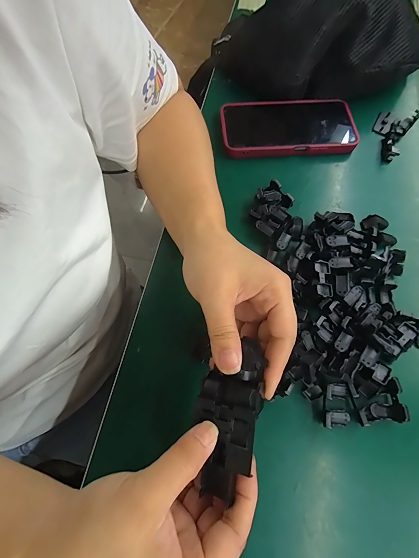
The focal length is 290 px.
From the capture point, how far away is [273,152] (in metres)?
0.352

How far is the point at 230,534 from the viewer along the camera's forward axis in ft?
0.544

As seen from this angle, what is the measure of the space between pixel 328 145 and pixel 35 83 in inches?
12.16

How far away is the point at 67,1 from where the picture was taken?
16.2cm

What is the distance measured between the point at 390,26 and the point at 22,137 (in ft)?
1.352

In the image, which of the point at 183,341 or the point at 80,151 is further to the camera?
the point at 183,341

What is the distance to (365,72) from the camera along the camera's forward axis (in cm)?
35.1

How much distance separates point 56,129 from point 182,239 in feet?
0.373

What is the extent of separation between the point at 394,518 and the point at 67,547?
0.247 metres

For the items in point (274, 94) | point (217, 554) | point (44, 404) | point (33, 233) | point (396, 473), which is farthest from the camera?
point (274, 94)

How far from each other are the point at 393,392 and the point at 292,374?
0.091m

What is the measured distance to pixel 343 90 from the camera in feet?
1.199

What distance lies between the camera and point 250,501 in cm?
17.7

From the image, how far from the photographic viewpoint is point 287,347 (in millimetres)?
196

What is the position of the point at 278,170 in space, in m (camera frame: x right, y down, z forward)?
(0.085, -0.133, 0.355)

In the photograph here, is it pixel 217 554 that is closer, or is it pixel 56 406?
pixel 217 554

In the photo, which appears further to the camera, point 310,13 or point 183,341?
point 310,13

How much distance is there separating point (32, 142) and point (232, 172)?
0.735 feet

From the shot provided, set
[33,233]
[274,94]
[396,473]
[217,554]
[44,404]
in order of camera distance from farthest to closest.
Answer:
[274,94] → [44,404] → [396,473] → [33,233] → [217,554]

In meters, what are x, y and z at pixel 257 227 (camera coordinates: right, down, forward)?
(0.052, -0.055, 0.308)

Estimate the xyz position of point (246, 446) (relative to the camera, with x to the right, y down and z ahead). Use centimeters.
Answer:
(2.3, 10.4, 17.8)

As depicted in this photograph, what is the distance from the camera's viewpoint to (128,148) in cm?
27.7

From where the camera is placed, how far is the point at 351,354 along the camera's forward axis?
25.2 cm
